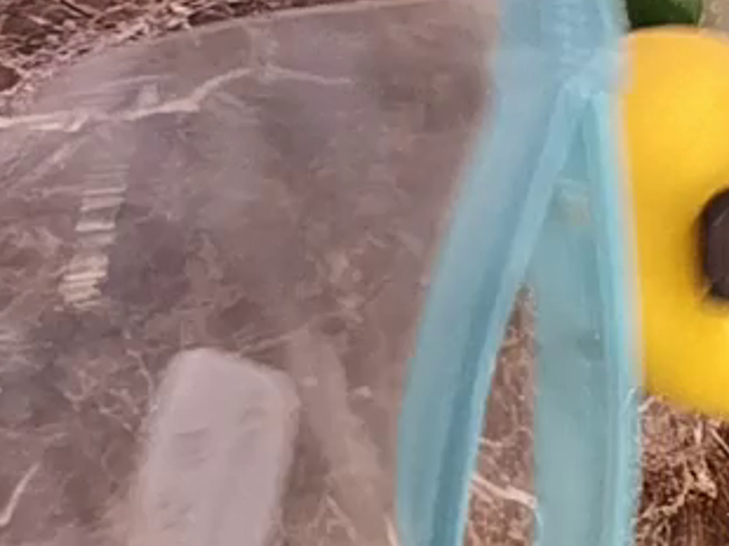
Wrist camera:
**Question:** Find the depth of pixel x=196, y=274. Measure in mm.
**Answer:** Close to 271 mm.

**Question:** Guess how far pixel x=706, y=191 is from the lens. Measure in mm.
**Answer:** The depth is 134 mm.

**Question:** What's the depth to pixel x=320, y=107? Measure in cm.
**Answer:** Roughly 29.8 cm from the viewpoint.

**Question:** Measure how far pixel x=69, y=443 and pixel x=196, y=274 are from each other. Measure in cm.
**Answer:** Somewhere around 7.4 cm.

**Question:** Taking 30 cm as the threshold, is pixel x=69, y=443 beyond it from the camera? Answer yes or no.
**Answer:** No.

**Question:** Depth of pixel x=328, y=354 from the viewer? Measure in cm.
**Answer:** 26.3 cm.

